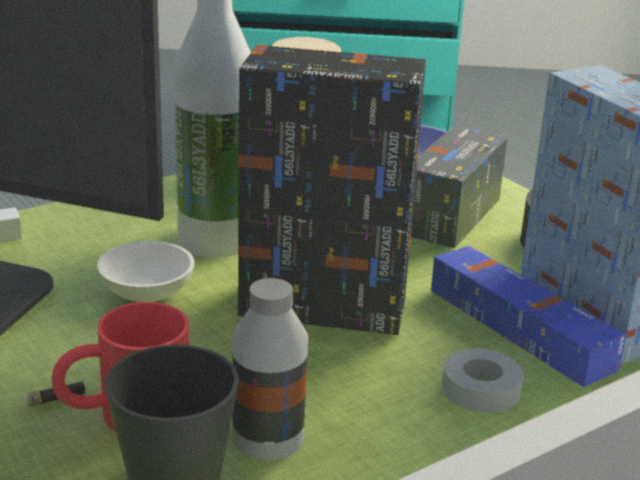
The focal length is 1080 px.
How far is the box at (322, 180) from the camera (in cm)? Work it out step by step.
Physical size ≈ 24.0 cm
Endpoints: (310, 324), (334, 51)
Size in pixels = √((334 − 310)² + (324 − 51)²) = 274 px
Distance = focal length × physical size / size in pixels = 1080 × 24.0 / 274 = 94.6 cm
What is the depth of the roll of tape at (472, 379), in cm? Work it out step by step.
Physical size ≈ 6.1 cm
Endpoints: (443, 375), (520, 386)
Size in pixels = √((520 − 443)² + (386 − 375)²) = 78 px
Distance = focal length × physical size / size in pixels = 1080 × 6.1 / 78 = 84.5 cm
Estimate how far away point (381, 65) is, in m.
0.880
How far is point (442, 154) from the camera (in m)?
1.126
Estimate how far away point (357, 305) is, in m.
0.943
